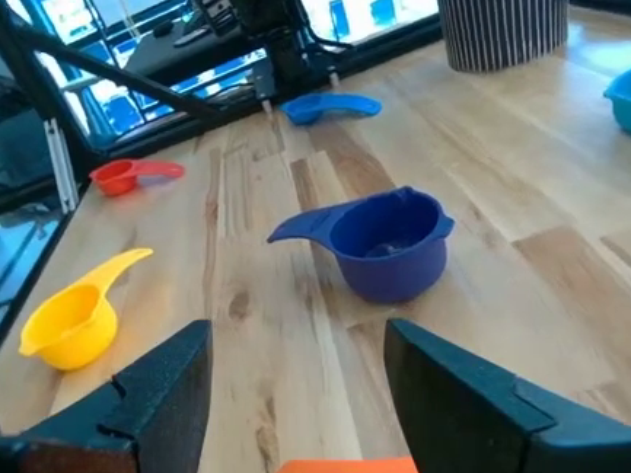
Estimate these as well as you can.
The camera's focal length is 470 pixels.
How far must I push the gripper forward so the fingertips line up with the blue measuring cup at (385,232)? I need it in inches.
9.2 in from the fingertips.
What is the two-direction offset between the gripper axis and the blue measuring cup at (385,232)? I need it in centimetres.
The in-plane displacement from the gripper axis to the blue measuring cup at (385,232) amounts to 8.1 cm right and 4.8 cm down.
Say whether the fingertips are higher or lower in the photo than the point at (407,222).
In the photo, the fingertips appear lower than the point at (407,222).
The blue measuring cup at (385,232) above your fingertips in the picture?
Yes.
